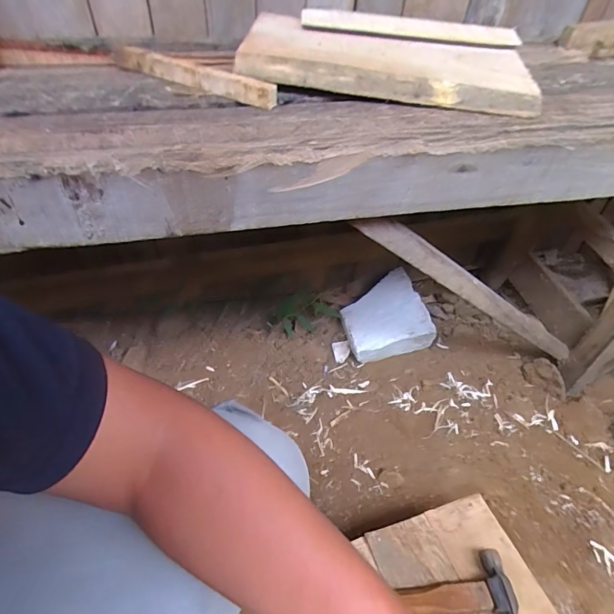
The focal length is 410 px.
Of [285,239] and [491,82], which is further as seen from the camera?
[285,239]

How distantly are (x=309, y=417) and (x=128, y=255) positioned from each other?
0.490 metres

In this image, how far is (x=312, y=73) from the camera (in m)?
0.434

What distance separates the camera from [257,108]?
0.431m

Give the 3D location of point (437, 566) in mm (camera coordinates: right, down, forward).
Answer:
(170, 340, 536)

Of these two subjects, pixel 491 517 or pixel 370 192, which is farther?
pixel 491 517

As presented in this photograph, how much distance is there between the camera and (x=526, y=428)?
33.65 inches

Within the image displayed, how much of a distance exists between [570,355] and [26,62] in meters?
1.090

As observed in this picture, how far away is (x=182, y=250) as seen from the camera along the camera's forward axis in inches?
32.03

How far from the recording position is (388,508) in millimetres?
706

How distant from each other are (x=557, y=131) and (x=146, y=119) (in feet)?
1.411

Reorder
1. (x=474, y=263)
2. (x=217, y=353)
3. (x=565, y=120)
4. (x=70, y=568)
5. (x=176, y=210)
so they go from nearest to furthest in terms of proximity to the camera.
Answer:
(x=70, y=568), (x=176, y=210), (x=565, y=120), (x=217, y=353), (x=474, y=263)

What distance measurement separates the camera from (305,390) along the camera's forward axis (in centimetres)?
91.8

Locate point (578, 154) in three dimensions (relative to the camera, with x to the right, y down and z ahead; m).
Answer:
(0.294, -0.165, 0.444)

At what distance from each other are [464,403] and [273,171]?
71.1cm

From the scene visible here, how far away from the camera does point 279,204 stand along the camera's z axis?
41.2 cm

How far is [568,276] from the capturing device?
3.750 ft

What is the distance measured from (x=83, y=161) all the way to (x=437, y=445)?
757 millimetres

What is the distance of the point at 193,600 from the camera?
0.993 feet

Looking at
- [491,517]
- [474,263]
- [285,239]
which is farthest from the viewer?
[474,263]

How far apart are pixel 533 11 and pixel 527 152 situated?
1.528 feet

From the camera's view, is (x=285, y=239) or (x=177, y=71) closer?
(x=177, y=71)

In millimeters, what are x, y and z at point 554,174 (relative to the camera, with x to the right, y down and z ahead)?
(276, -149, 458)
